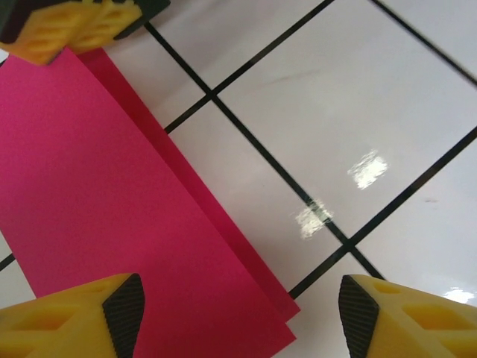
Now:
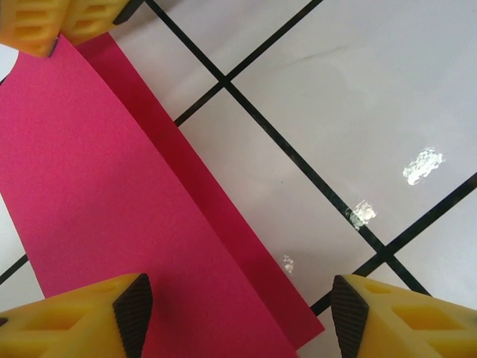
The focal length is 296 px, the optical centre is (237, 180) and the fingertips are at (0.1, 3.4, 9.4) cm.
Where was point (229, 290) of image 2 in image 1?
[222, 278]
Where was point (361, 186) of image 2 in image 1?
[325, 187]
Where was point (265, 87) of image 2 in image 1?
[248, 101]
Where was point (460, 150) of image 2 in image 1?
[401, 160]
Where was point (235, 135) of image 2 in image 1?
[220, 142]
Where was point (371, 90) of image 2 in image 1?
[335, 108]
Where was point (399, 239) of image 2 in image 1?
[360, 232]
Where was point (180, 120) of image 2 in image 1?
[170, 128]
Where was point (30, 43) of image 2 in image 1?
[34, 53]
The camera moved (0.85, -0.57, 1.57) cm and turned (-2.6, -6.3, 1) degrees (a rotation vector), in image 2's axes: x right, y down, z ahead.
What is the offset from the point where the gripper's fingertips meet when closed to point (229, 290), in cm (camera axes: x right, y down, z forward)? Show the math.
Same point in image 1: (222, 278)
Lens distortion: small
Without the rotation = (222, 278) rotated by (2.6, 6.3, -1) degrees = (256, 263)
Parallax in x = 256 - 229 = 27 px
Pixels from centre = 256 - 237 = 19 px
Depth = (focal length × move right - pixels from centre × move ahead) / parallax = (296 × 0.85 - 19 × 1.57) / 27 = (251.6 - 29.83) / 27 = 221.77 / 27 = 8.2 cm
Right of the camera = (x - centre x) × depth / focal length = (229 - 237) × 8.2 / 296 = -0.2 cm
Down from the camera = (y - centre y) × depth / focal length = (290 - 180) × 8.2 / 296 = 3.0 cm
From the fingertips = (right, down, depth) - fingertips = (-0.2, 3.0, 8.2) - (0.1, 3.4, 9.4) = (-0.3, -0.4, -1.2) cm
Would closing now pinch that exact spot? yes
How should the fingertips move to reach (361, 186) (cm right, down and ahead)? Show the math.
Same point in image 1: (325, 187)
Lens distortion: small
Without the rotation = (325, 187) rotated by (2.6, 6.3, -1) degrees = (362, 172)
Parallax in y = 172 - 186 = -14 px
Pixels from centre = 172 - 180 = -8 px
Depth = (focal length × move down - pixels from centre × move ahead) / parallax = (296 × (-0.57) - (-8) × 1.57) / (-14) = (-168.72 - (-12.56)) / (-14) = -156.16 / (-14) = 11.2 cm
Right of the camera = (x - centre x) × depth / focal length = (361 - 237) × 11.2 / 296 = 4.7 cm
Down from the camera = (y - centre y) × depth / focal length = (186 - 180) × 11.2 / 296 = 0.2 cm
From the fingertips = (right, down, depth) - fingertips = (4.7, 0.2, 11.2) - (0.1, 3.4, 9.4) = (4.6, -3.2, 1.8) cm
Would closing now pinch that exact spot? no
